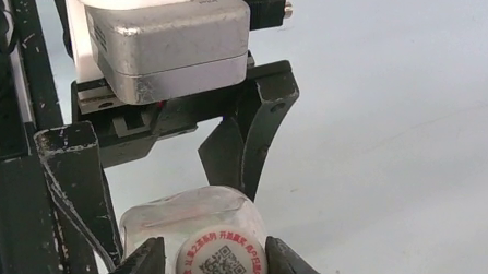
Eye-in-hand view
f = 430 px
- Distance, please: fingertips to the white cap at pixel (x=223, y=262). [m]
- 0.013 m
